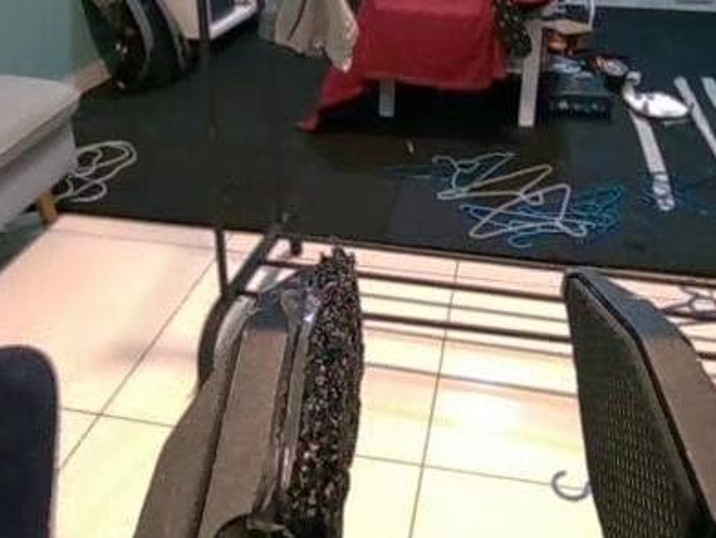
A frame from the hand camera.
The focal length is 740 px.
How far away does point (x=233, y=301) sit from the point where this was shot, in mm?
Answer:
around 1275 millimetres
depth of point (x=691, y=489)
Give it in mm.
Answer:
around 71 millimetres
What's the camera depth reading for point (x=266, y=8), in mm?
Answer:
around 996 millimetres
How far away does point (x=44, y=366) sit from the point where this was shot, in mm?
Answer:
around 259 millimetres
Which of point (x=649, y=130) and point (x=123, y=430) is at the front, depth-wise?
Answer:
point (x=123, y=430)
